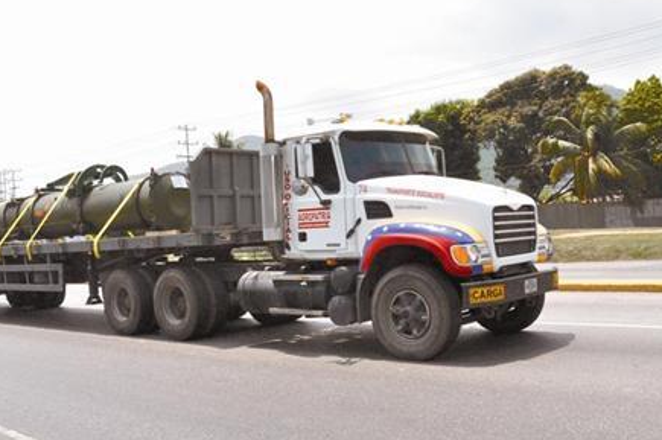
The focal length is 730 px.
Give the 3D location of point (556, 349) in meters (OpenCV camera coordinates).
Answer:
(2.44, 1.41, 8.15)

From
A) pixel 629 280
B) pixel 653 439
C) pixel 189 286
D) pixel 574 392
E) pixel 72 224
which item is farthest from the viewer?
pixel 629 280

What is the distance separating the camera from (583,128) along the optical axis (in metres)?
45.9

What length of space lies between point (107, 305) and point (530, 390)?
7.07m

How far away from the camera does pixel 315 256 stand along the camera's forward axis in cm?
908

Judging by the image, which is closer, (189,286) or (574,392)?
(574,392)

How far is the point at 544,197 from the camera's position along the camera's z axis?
53976mm

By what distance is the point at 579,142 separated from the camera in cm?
4584

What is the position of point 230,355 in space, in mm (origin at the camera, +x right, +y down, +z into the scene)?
(-1211, 1633, 8754)

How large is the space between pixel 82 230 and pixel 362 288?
6.07m

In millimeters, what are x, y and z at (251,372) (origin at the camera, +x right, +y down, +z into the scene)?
(-836, 1608, 7684)

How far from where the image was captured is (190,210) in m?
10.3

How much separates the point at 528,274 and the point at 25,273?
9.29 metres

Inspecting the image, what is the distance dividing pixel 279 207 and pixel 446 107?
4984 cm

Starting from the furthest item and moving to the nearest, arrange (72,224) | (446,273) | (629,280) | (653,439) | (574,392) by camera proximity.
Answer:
(629,280)
(72,224)
(446,273)
(574,392)
(653,439)

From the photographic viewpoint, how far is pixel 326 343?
9.37m

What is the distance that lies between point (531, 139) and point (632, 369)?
45614mm

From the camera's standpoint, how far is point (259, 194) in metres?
10.6

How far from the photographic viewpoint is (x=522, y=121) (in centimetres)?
5090

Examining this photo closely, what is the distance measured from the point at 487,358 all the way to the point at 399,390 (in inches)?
66.1

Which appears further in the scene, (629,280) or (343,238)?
(629,280)

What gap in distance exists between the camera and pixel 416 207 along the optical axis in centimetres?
810

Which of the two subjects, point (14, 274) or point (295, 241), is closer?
point (295, 241)
